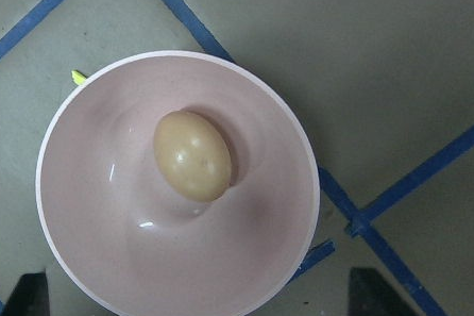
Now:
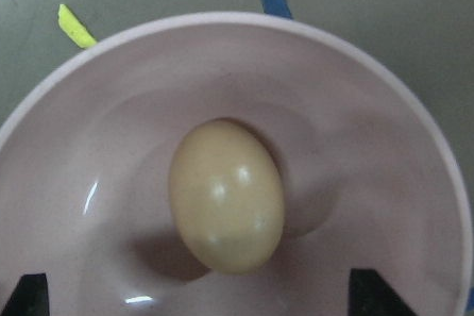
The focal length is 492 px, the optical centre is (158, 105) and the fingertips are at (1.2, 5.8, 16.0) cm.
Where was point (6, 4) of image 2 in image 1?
[44, 80]
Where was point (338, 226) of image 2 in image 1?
[269, 163]
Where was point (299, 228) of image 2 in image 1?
[249, 167]
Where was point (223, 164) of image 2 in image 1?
[181, 137]
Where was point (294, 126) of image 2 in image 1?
[221, 105]
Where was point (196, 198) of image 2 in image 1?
[168, 159]
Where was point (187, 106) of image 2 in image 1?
[155, 107]
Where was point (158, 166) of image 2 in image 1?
[151, 147]
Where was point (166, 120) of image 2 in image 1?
[146, 118]
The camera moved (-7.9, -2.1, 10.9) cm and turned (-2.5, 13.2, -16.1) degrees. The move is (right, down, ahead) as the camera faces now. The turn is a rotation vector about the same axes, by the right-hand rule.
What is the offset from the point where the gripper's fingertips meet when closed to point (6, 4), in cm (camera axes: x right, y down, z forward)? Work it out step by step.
Same point in image 1: (44, 80)
Lens distortion: small
Without the rotation = (44, 80) rotated by (2.5, -13.2, 16.1) degrees = (-68, 5)
Shift in x = -68 - 6 = -74 px
Pixels from centre = -68 - 158 = -226 px
Depth = (focal length * move right - pixels from centre * move ahead) / shift = (492 * (-7.9) - (-226) * 10.9) / (-74) = (-3886.8 - (-2463.4)) / (-74) = -1423.4 / (-74) = 19.2 cm
Right of the camera = (x - centre x) * depth / focal length = (6 - 158) * 19.2 / 492 = -5.9 cm
Down from the camera = (y - centre y) * depth / focal length = (4 - 105) * 19.2 / 492 = -3.9 cm
From the fingertips = (right, down, depth) - fingertips = (-5.9, -3.9, 19.2) - (1.2, 5.8, 16.0) = (-7.1, -9.7, 3.2) cm
If I closed now, would that point be between the fingertips? no
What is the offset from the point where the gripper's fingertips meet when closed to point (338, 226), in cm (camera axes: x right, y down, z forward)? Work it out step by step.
Same point in image 1: (269, 163)
Lens distortion: small
Without the rotation = (269, 163) rotated by (2.5, -13.2, 16.1) degrees = (138, 153)
Shift in x = 138 - 338 = -200 px
Pixels from centre = 138 - 158 = -20 px
Depth = (focal length * move right - pixels from centre * move ahead) / shift = (492 * (-7.9) - (-20) * 10.9) / (-200) = (-3886.8 - (-218)) / (-200) = -3668.8 / (-200) = 18.3 cm
Right of the camera = (x - centre x) * depth / focal length = (338 - 158) * 18.3 / 492 = 6.7 cm
Down from the camera = (y - centre y) * depth / focal length = (226 - 105) * 18.3 / 492 = 4.5 cm
From the fingertips = (right, down, depth) - fingertips = (6.7, 4.5, 18.3) - (1.2, 5.8, 16.0) = (5.5, -1.3, 2.3) cm
If I closed now, would that point be between the fingertips? no
